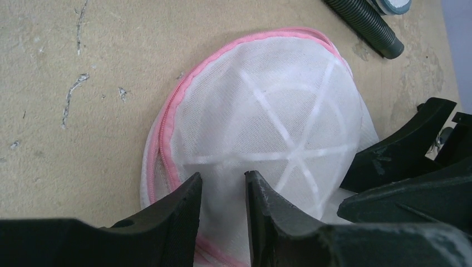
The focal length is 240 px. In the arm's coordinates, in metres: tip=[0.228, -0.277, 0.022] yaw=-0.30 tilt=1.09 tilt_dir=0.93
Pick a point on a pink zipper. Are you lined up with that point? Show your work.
Pink zipper: pixel (170, 139)
Going straight down, the gripper lands at: (227, 176)
Gap right in the picture ≈ -0.035 m
Gap up in the picture ≈ 0.021 m
Picture right, in the arm's axes = (cos(yaw), sin(yaw)) = (cos(-0.30), sin(-0.30)) = (0.955, -0.296)
Picture up, in the arm's axes = (-sin(yaw), cos(yaw)) = (0.296, 0.955)
Move = gap right × picture right + gap up × picture up = -0.035 × (0.955, -0.296) + 0.021 × (0.296, 0.955) = (-0.027, 0.030) m
Target = tip + move = (0.228, -0.277) + (-0.027, 0.030) = (0.201, -0.247) m
Distance to move = √((-0.027)² + 0.030²) = 0.040 m
Lined up (within 0.02 m)? 0.040 ≥ 0.02, so no
